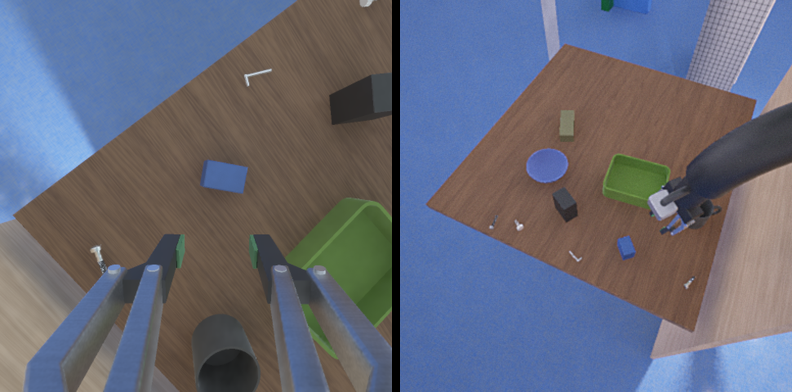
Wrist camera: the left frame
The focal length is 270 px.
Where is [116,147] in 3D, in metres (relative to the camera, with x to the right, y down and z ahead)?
(-0.106, -0.065, 0.375)

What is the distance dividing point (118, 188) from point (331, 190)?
312 mm

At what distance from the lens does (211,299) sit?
0.405 meters

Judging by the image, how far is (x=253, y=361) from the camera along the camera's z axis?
35.8cm

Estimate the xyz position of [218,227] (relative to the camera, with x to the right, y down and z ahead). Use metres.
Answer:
(0.033, 0.046, 0.396)

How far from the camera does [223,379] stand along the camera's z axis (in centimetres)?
38.2

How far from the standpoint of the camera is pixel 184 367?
1.349 feet

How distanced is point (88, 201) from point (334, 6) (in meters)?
0.444

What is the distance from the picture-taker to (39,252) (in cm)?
44.6

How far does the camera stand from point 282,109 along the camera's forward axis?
0.388 metres

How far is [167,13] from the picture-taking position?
4.072ft

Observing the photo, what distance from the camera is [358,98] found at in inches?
13.05

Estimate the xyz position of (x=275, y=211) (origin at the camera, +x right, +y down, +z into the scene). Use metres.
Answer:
(0.119, 0.023, 0.401)

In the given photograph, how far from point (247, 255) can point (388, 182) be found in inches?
9.92

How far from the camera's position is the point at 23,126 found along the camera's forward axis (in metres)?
1.239

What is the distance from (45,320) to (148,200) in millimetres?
196
